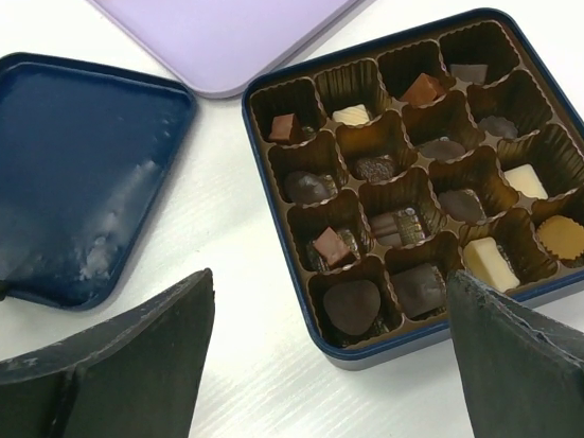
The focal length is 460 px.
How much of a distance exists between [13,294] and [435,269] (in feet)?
0.896

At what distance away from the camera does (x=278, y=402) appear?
0.876 ft

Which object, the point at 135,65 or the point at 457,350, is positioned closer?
the point at 457,350

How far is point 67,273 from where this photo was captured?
32.1 cm

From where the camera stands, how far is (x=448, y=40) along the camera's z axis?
297 mm

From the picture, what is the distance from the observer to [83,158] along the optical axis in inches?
14.10

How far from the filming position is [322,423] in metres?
0.258

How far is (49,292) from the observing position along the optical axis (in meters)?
0.317

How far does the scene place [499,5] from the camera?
36.2 cm

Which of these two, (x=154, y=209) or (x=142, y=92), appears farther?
(x=142, y=92)

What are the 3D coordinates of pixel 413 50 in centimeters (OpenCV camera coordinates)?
(8.1, -11.1, 29.7)

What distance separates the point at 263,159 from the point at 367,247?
0.263ft

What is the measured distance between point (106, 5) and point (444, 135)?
1.055ft

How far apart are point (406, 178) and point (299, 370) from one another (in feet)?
0.428

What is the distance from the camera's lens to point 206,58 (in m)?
0.382

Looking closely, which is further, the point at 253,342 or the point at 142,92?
the point at 142,92

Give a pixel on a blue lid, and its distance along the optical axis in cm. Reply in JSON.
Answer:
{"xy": [35, 173], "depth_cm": 35.9}

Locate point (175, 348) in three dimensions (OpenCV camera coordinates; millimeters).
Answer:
(-28, 32, 115)
